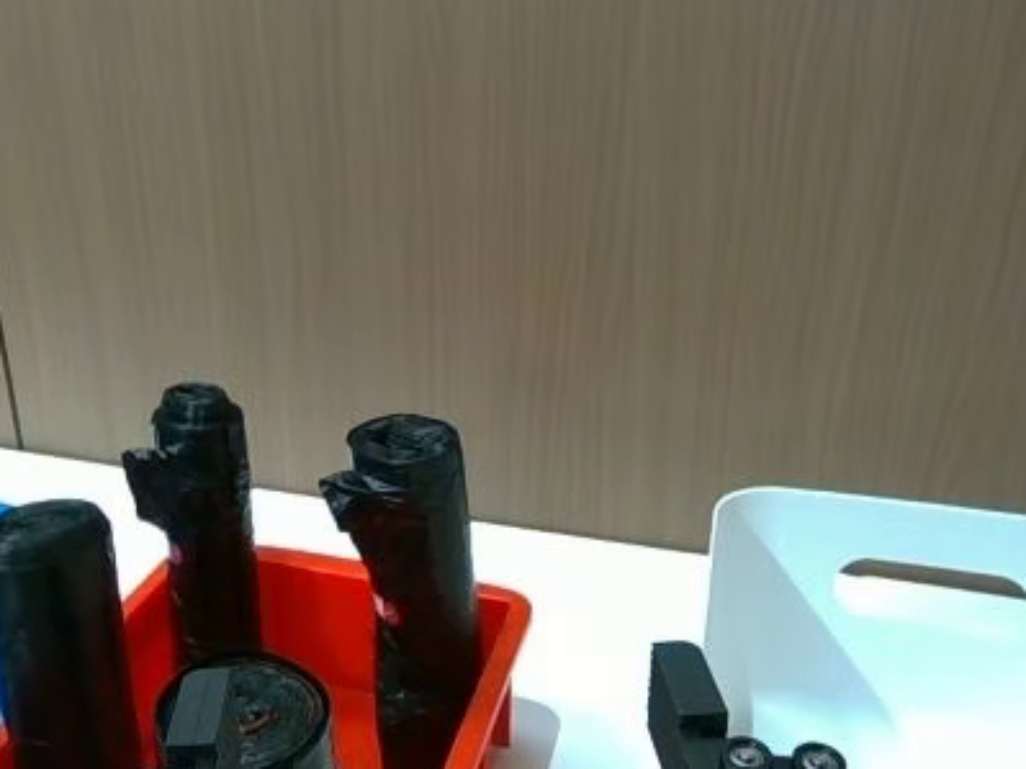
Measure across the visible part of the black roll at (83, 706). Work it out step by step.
Real size ≈ 4.3 cm
Opposite edges: (2, 718), (132, 699)
Size in the image = sqrt((132 - 2)^2 + (718 - 699)^2) = 131 px
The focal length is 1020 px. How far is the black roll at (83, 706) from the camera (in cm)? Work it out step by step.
Depth = focal length * real size / size in the image = 1020 * 4.3 / 131 = 33.5 cm
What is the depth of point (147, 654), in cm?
46.4
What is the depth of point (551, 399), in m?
0.628
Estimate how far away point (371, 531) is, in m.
0.400
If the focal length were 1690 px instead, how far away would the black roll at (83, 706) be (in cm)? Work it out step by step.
Depth = focal length * real size / size in the image = 1690 * 4.3 / 131 = 55.5 cm
